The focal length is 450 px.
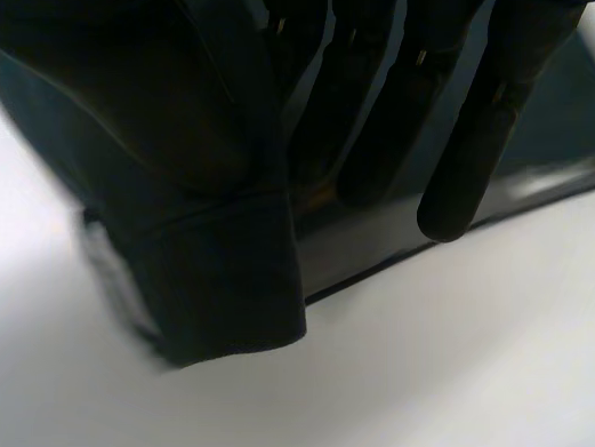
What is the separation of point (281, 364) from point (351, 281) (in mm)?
52

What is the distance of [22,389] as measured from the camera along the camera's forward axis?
16.1 centimetres

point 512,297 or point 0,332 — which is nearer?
point 0,332

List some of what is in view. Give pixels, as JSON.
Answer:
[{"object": "stitched hem", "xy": [217, 277]}]

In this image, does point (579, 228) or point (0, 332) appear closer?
point (0, 332)

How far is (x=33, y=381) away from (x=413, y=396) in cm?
16.0

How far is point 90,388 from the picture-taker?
16.7 centimetres

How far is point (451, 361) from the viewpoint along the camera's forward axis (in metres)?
0.221

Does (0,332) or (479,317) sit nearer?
(0,332)

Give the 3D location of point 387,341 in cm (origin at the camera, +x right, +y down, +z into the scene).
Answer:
(4.3, 5.6, 21.4)

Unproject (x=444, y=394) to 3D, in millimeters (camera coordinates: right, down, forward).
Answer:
(71, 83, 216)

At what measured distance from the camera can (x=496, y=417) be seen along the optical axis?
0.720ft

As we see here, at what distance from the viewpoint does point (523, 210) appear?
267 millimetres

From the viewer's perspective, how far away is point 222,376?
182 millimetres

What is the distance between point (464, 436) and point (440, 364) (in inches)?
1.38

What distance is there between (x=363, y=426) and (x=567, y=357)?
0.126 metres

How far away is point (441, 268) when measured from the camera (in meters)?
0.235

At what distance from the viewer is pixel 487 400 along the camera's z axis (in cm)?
22.1
